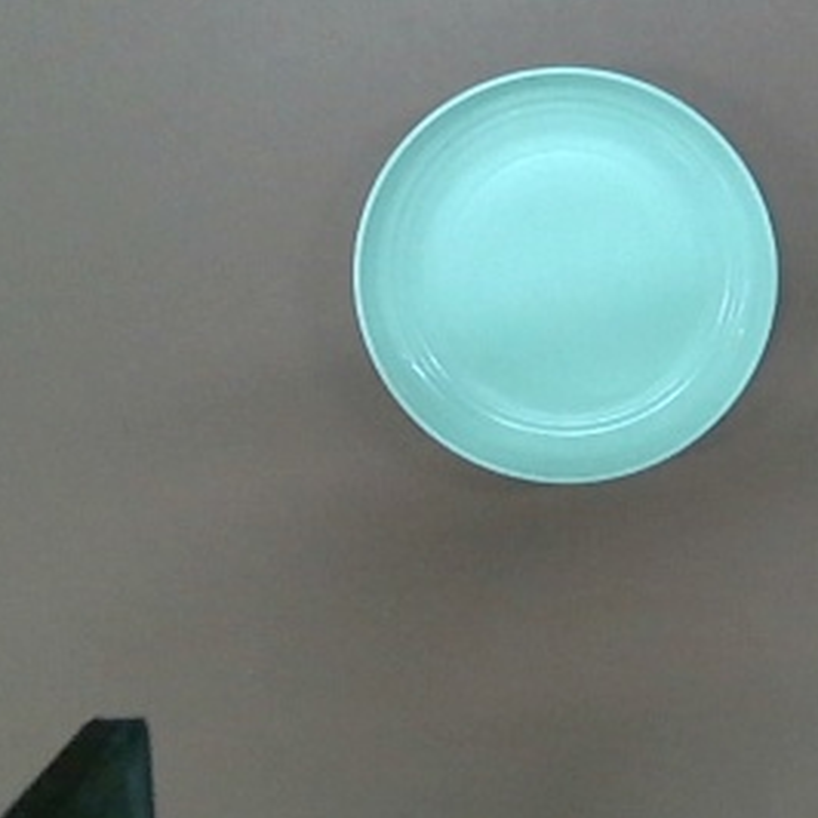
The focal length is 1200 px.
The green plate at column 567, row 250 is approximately 20 centimetres in width.
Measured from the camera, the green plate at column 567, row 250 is 58 centimetres away.
